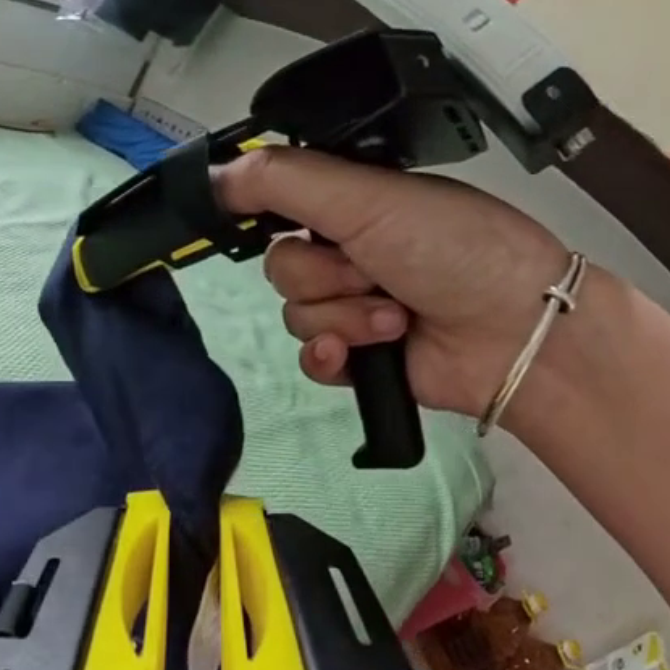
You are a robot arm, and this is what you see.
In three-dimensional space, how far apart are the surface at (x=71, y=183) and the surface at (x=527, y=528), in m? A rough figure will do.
1.61 m
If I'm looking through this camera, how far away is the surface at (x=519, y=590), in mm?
1298 mm
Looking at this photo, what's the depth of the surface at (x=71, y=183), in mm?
1038 mm
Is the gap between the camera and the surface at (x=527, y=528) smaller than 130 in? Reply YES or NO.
YES
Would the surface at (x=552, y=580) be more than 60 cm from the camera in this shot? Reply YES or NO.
YES
